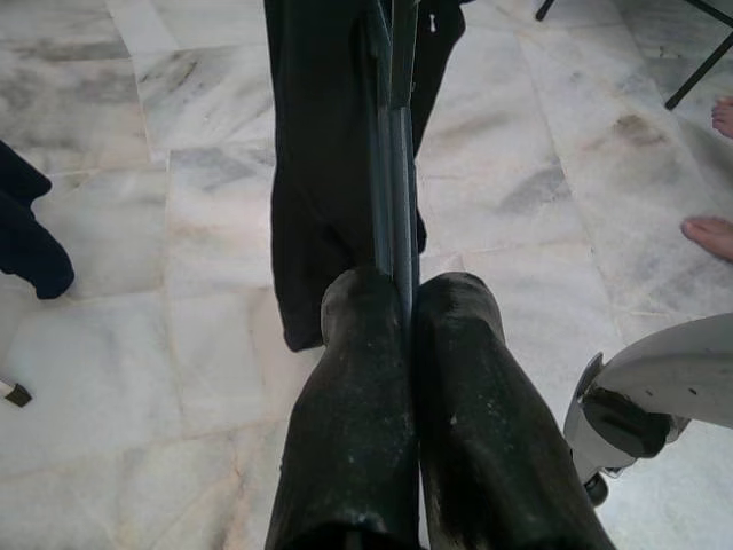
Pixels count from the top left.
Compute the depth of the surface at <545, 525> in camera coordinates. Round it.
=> 7 cm
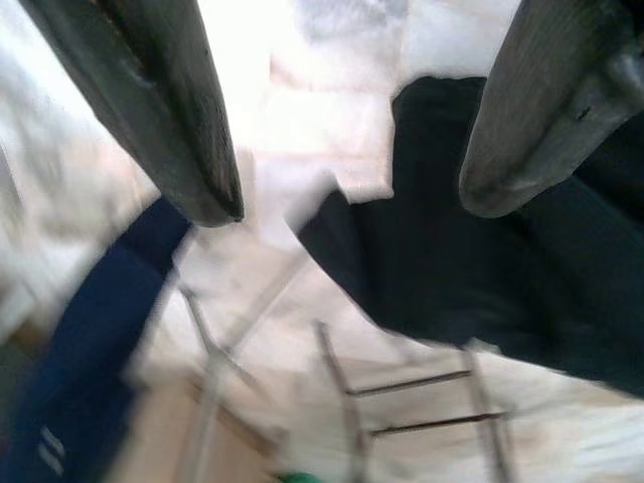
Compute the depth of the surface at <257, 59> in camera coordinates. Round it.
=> 77 cm
